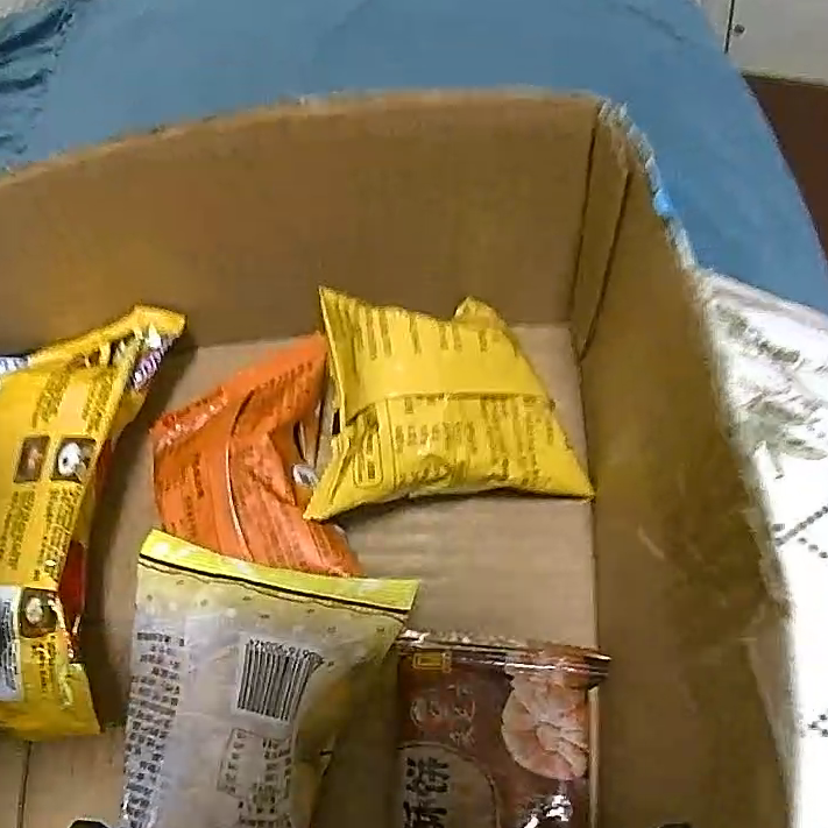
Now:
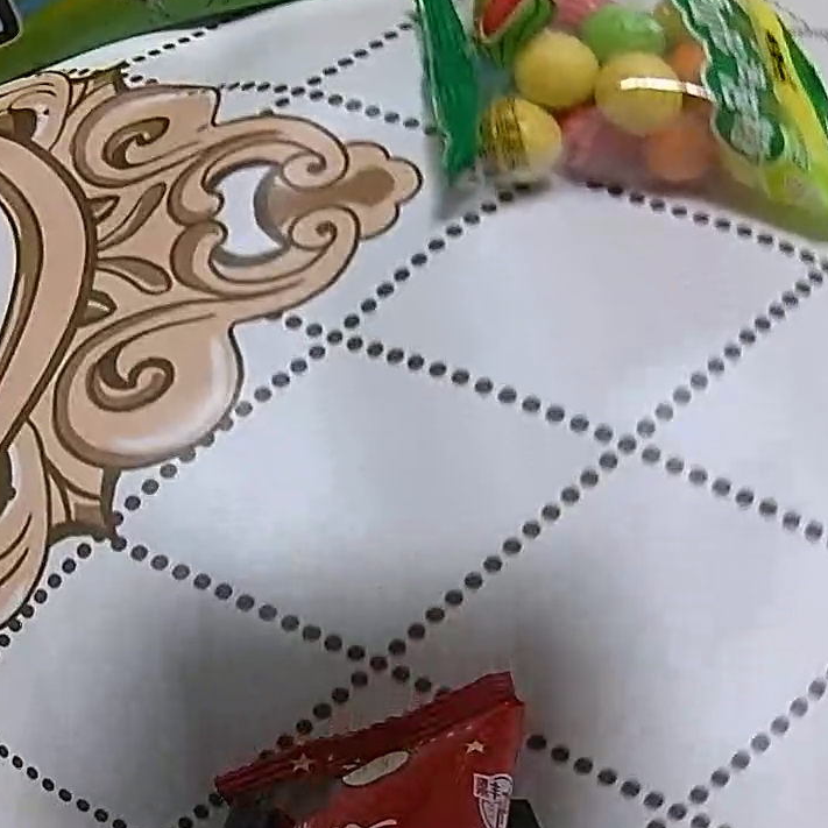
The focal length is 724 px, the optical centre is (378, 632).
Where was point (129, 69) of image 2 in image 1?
out of view
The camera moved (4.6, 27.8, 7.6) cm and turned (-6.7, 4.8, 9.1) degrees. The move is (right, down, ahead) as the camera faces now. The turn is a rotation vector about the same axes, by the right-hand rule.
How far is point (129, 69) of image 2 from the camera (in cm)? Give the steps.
Match in image 1: out of view, so can't triangulate
Depth ≈ 13.5 cm
